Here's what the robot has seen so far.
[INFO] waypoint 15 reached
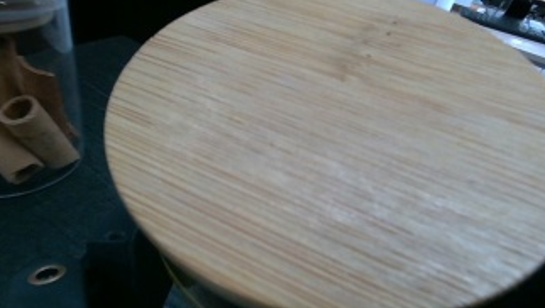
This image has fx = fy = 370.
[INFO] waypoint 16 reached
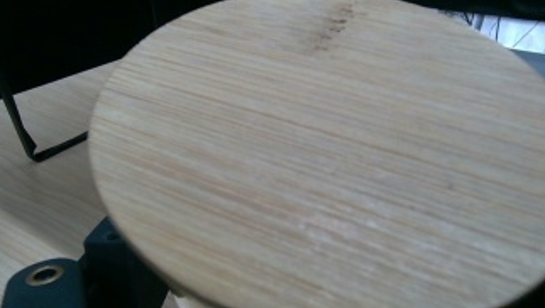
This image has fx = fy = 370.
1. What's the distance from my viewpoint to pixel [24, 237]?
About 30.7 cm
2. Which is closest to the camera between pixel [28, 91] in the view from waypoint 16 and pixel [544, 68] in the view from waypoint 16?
Pixel [28, 91] in the view from waypoint 16
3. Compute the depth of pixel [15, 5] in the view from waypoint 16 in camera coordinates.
About 115.7 cm
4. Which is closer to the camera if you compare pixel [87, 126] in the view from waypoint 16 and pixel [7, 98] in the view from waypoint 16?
Pixel [7, 98] in the view from waypoint 16
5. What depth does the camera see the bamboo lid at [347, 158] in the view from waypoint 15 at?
About 4.3 cm
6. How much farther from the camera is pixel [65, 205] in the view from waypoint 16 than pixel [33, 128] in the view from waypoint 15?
19.8 cm
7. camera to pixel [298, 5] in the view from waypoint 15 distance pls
About 6.3 cm
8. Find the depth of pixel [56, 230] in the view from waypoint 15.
About 14.4 cm
